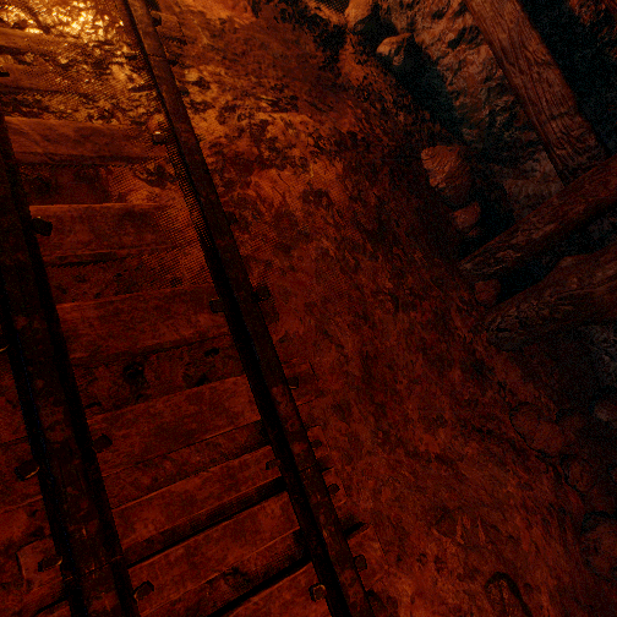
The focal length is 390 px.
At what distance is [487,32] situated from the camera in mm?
2483

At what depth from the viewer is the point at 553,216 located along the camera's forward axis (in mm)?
2160

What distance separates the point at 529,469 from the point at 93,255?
2526mm

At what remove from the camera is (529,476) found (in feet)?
7.11

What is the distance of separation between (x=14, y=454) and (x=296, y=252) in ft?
4.34

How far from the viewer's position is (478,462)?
211 cm

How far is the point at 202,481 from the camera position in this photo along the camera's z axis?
1.38m

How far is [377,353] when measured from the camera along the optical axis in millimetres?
2016

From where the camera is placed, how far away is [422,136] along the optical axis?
3115 mm

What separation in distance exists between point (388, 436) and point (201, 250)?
1.27m

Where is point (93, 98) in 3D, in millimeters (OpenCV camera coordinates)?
(-932, -910, 1863)

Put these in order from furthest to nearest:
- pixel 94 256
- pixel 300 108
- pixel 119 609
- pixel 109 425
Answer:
pixel 300 108
pixel 94 256
pixel 109 425
pixel 119 609

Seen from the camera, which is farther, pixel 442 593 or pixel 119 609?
pixel 442 593

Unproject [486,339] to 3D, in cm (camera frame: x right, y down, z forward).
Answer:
(120, 21, 254)

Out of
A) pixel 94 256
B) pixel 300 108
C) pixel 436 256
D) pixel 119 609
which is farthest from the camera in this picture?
pixel 436 256

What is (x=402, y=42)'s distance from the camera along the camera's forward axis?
3.08m

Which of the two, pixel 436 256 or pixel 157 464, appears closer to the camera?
pixel 157 464

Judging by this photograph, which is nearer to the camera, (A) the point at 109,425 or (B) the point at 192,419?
(A) the point at 109,425

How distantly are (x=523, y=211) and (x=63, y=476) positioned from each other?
3404 mm

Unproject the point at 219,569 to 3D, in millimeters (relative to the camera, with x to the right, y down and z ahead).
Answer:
(-297, 887, 1284)

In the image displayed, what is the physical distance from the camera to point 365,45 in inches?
126

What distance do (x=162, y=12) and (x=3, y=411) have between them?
2.17m

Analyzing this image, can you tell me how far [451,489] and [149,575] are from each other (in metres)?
1.45
